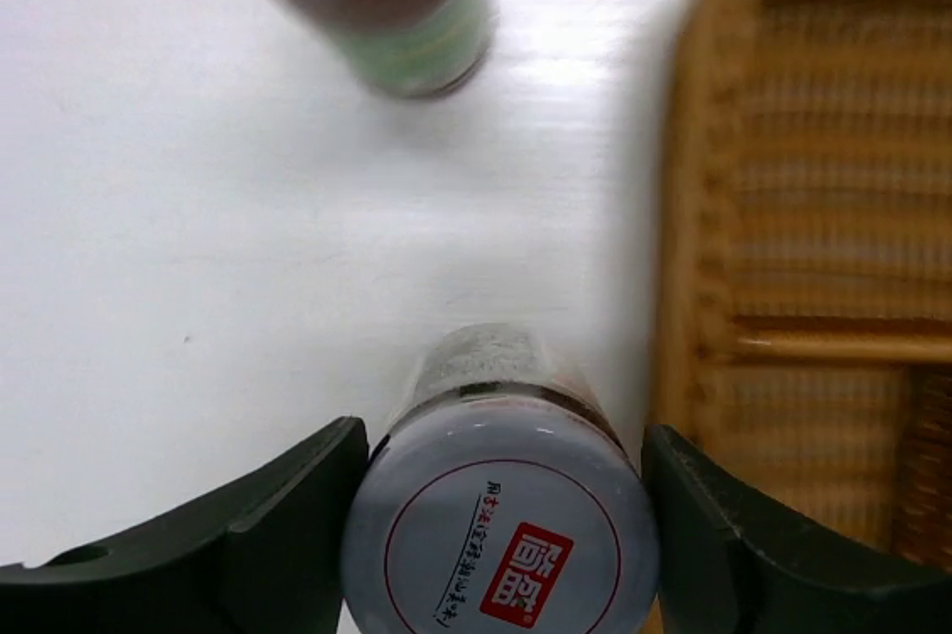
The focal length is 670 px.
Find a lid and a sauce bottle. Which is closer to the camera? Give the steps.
Lid: at (501, 543), depth ≈ 12.0 cm
Sauce bottle: at (408, 17), depth ≈ 14.1 cm
Depths: 12.0 < 14.1
Closer to the camera: lid
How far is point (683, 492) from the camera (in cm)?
10.7
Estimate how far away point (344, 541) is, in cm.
12.4
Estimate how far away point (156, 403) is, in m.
0.248
